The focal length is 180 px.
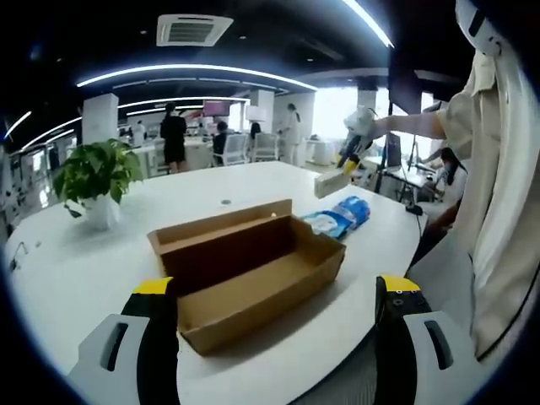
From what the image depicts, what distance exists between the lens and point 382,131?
17.34 inches

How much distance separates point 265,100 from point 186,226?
6506mm

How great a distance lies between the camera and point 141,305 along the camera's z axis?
0.200ft

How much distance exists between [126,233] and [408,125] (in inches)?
35.92

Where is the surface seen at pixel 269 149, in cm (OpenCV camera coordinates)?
(-14.5, -103.5, 349.9)

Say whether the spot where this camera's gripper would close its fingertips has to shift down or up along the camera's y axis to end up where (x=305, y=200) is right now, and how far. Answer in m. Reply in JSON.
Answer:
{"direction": "up", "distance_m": 0.054}

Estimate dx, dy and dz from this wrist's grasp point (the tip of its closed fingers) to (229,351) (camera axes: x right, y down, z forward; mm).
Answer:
(-66, 166, 57)

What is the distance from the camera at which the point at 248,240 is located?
345 millimetres

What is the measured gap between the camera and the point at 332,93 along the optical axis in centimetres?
470.6

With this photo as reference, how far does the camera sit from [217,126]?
2761 mm

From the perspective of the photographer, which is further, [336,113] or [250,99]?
[250,99]

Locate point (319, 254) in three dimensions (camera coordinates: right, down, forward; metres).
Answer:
(0.088, 0.110, 0.352)

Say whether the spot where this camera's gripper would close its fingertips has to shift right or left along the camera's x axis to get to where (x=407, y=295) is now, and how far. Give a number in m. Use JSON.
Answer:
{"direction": "right", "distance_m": 0.077}

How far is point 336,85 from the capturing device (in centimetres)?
443.1

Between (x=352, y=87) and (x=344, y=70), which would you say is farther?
(x=352, y=87)

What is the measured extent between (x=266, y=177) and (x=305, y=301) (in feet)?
2.571

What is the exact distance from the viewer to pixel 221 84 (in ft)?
16.024

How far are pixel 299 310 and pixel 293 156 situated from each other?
3764 mm

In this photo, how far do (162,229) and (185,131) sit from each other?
263.2cm

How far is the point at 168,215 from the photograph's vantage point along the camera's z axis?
52.8cm

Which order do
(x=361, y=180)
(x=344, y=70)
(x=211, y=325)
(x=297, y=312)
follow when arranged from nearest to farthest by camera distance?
(x=211, y=325) < (x=297, y=312) < (x=361, y=180) < (x=344, y=70)

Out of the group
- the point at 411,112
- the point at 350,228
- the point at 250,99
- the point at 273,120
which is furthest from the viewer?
the point at 273,120

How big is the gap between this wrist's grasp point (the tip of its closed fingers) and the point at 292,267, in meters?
0.257

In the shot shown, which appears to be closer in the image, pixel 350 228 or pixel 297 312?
pixel 297 312

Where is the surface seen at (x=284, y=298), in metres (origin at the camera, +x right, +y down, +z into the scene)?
(0.011, 0.134, 0.220)

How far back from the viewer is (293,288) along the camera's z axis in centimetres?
22.2

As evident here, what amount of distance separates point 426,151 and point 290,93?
16.183 feet
